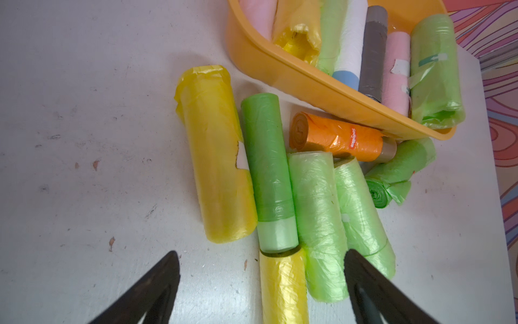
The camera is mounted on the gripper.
1. What's the physical length of the orange roll seen at 317,133?
A. 14.9cm
B. 27.6cm
C. 51.1cm
A
2. how far between the orange roll seen at 317,133 and the slim green roll seen at 322,239
A. 10.2cm
B. 5.5cm
A
3. How far from the camera would you say the yellow roll seen at 283,278 is?
A. 16.3cm
B. 28.4cm
C. 49.6cm
D. 86.5cm
A
4. How much is the width of the slim green roll seen at 322,239?
A. 4.5cm
B. 7.7cm
A
